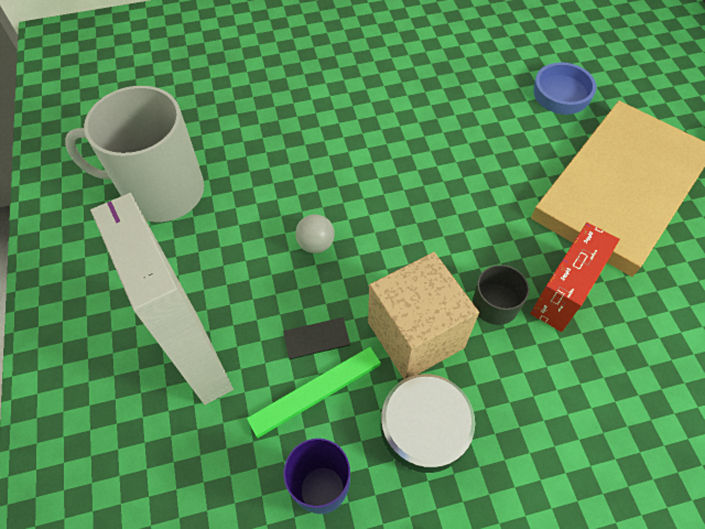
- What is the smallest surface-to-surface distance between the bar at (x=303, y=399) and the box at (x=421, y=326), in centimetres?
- 1.3 centimeters
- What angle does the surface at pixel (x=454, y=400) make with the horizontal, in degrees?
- 0 degrees
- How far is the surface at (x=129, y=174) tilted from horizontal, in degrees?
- 89 degrees
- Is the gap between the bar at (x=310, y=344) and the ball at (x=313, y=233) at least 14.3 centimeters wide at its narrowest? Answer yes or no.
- no
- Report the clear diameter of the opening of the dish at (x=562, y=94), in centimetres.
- 6.8 centimeters
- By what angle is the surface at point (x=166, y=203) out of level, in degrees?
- 89 degrees
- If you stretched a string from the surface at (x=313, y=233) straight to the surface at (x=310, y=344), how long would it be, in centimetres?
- 11.8 centimeters
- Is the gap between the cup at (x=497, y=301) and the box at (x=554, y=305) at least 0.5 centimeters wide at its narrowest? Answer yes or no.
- yes
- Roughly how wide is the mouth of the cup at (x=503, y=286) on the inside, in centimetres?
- 4.8 centimeters
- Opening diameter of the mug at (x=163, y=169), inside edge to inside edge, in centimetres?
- 9.0 centimeters
